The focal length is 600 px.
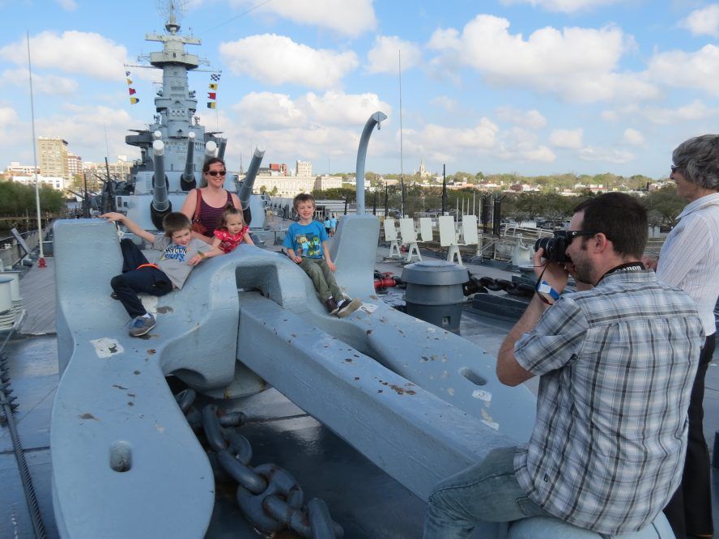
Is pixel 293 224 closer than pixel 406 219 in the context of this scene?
Yes

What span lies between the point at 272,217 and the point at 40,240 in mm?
15819

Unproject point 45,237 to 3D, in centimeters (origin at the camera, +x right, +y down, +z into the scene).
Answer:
(-1394, -142, 2672)

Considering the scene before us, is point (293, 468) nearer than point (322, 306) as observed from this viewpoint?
Yes

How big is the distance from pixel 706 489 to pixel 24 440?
3551mm

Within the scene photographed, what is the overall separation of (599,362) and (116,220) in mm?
2920

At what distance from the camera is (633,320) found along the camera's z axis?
1.29 m

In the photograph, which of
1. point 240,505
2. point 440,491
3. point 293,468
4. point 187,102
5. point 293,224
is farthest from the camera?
point 187,102

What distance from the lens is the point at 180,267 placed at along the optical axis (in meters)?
3.44

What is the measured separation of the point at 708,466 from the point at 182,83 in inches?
820

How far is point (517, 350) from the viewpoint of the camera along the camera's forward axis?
1.42m

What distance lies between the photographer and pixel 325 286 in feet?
12.8

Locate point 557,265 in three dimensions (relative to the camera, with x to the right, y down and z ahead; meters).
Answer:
(0.56, -0.01, 1.68)

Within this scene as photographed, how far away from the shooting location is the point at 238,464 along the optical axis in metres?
2.62

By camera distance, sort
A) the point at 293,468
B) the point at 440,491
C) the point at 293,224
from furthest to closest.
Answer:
1. the point at 293,224
2. the point at 293,468
3. the point at 440,491

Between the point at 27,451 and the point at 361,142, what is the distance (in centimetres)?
315

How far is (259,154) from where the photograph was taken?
8.93 meters

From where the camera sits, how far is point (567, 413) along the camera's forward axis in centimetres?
138

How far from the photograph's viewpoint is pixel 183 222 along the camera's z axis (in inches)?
143

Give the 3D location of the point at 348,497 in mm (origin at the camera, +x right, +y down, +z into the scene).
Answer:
(-52, 1086, 2846)

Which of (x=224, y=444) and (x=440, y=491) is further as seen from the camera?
(x=224, y=444)

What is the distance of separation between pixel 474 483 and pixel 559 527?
0.22 meters

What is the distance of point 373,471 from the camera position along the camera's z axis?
10.2ft
